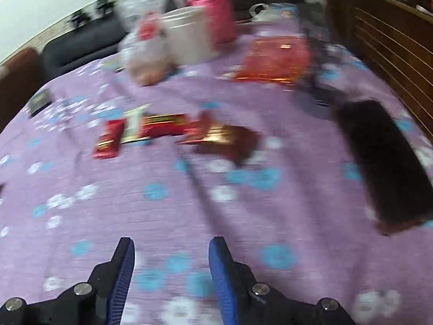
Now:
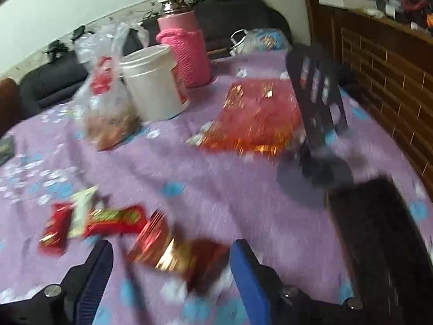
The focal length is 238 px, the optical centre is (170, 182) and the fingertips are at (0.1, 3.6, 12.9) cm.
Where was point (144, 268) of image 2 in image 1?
[193, 154]
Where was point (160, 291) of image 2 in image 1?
[207, 166]
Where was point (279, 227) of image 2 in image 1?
[296, 126]
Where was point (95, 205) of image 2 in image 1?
[147, 118]
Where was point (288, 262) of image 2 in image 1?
[304, 148]
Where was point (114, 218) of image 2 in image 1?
[166, 121]
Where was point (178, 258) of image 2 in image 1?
[223, 136]
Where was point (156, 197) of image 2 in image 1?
[200, 108]
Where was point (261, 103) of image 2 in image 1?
[280, 53]
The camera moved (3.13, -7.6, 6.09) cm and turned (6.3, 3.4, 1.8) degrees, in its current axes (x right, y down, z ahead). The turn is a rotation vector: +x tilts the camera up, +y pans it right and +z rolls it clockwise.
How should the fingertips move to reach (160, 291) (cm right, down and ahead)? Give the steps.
Same point in image 1: (207, 166)
Lens distortion: too large to triangulate
Depth by eye ≈ 17.2 cm
Right of the camera ≈ -0.8 cm
Down from the camera ≈ 8.5 cm
Offset = (right, down, depth) - fingertips = (-0.8, 8.5, 17.2) - (0.1, 3.6, 12.9) = (-0.9, 4.9, 4.3) cm
Would closing now pinch that exact spot? no
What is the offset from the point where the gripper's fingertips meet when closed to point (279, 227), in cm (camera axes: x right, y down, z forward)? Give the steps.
Same point in image 1: (296, 126)
Lens distortion: too large to triangulate
Depth by eye ≈ 17.9 cm
Right of the camera ≈ 9.0 cm
Down from the camera ≈ 3.7 cm
Offset = (right, down, depth) - fingertips = (9.0, 3.7, 17.9) - (0.1, 3.6, 12.9) = (8.9, 0.1, 5.0) cm
Would closing now pinch that exact spot? no
